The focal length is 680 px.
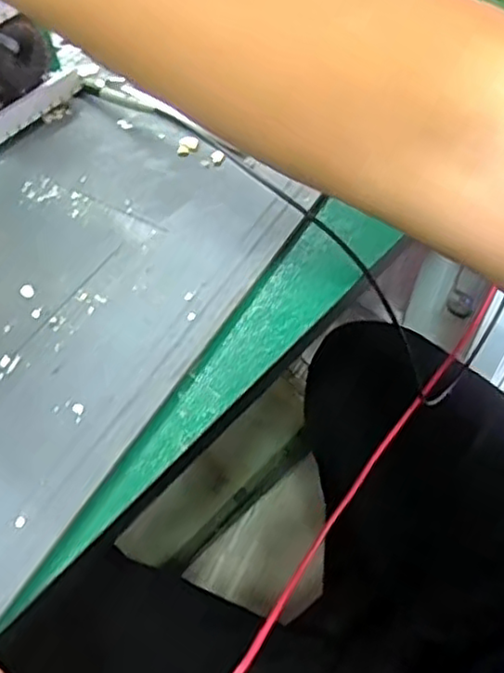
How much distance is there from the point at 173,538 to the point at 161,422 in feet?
2.741

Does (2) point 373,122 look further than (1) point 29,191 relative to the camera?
No

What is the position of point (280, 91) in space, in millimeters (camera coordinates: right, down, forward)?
(11, -92, 250)

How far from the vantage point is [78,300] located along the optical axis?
0.386 m

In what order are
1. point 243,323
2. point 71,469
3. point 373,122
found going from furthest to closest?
1. point 243,323
2. point 71,469
3. point 373,122

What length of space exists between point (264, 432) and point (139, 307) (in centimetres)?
77.6

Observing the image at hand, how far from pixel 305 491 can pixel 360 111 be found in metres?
0.925

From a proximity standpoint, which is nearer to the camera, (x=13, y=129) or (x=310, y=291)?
(x=310, y=291)

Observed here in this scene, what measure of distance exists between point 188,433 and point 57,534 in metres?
0.075

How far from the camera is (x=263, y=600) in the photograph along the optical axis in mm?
1108

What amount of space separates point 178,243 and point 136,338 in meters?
0.076

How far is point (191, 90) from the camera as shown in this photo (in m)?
0.266

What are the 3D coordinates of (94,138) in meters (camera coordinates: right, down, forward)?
(-0.114, -0.142, 0.481)

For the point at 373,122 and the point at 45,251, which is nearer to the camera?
the point at 373,122

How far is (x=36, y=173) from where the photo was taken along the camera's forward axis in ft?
1.487

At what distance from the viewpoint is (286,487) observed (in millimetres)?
1111

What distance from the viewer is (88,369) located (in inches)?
14.04

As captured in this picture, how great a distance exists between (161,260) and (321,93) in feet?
0.605

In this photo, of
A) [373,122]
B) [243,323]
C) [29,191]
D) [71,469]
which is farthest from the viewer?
[29,191]

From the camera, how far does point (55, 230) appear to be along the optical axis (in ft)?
1.375

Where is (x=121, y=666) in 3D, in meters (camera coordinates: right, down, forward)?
(-0.090, 0.225, 0.484)

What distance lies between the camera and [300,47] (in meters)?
0.240

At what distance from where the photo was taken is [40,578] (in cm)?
29.6
